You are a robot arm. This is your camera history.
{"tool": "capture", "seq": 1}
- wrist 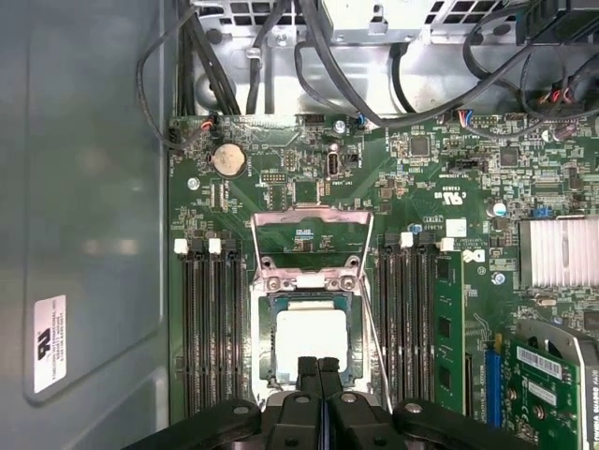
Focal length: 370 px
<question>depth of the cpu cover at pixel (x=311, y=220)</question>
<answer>0.237 m.</answer>
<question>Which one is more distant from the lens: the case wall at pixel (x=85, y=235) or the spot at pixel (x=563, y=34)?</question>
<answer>The spot at pixel (x=563, y=34).</answer>
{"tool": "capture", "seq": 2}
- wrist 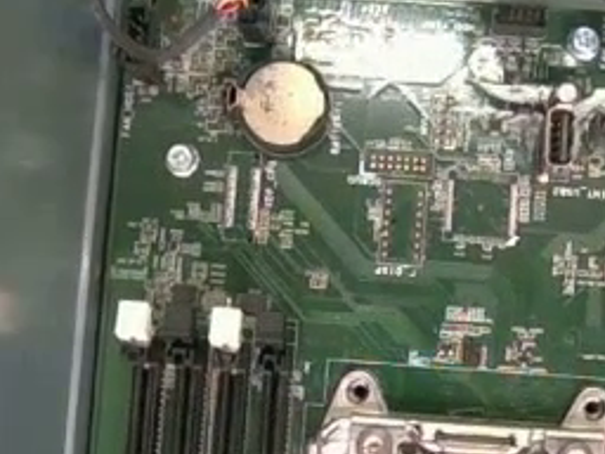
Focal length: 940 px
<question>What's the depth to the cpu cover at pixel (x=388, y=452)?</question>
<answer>0.210 m.</answer>
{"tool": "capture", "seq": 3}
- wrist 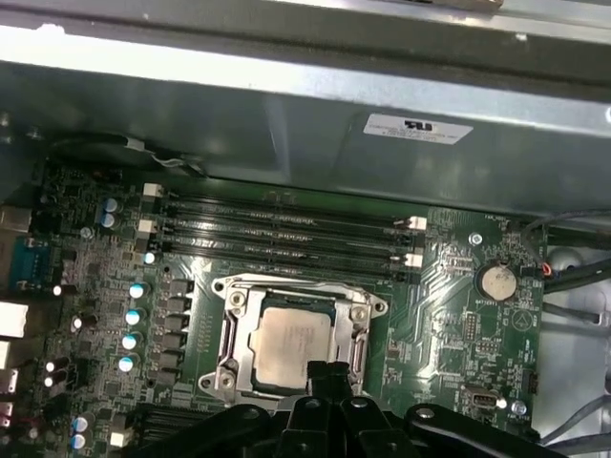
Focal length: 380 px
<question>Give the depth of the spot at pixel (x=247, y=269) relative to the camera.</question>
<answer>0.221 m.</answer>
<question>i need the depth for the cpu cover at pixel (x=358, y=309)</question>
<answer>0.214 m.</answer>
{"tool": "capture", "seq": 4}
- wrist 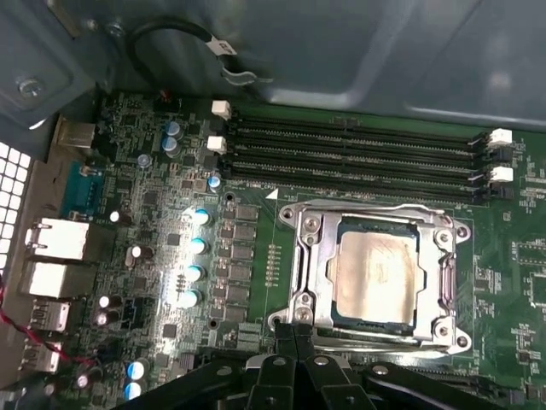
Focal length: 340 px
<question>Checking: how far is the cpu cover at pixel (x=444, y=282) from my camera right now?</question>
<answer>0.170 m.</answer>
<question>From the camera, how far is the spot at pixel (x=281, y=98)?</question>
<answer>0.194 m.</answer>
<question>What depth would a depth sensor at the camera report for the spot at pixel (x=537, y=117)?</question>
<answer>0.181 m.</answer>
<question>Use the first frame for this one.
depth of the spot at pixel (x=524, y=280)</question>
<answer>0.233 m.</answer>
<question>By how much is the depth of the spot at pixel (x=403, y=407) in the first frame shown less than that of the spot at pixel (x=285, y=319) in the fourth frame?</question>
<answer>0.065 m.</answer>
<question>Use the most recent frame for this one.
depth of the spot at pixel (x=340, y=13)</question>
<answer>0.130 m.</answer>
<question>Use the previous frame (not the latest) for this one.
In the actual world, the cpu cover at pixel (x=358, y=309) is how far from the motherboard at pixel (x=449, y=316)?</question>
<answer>0.055 m.</answer>
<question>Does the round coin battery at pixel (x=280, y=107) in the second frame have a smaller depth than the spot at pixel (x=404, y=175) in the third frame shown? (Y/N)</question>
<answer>N.</answer>
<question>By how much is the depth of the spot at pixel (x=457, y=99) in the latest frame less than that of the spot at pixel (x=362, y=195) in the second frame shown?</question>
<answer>0.053 m.</answer>
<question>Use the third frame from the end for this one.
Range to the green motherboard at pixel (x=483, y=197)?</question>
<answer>0.223 m.</answer>
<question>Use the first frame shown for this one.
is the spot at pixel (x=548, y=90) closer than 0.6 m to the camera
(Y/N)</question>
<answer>Y.</answer>
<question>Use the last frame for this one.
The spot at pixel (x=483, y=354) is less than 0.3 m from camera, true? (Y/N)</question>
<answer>Y.</answer>
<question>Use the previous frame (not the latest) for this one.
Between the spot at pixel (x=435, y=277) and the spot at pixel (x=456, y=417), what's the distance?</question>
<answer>0.123 m.</answer>
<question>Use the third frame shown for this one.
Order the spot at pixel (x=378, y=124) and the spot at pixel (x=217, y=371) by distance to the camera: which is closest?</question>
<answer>The spot at pixel (x=378, y=124).</answer>
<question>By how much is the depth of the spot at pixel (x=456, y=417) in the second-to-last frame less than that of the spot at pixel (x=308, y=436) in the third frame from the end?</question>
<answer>0.112 m.</answer>
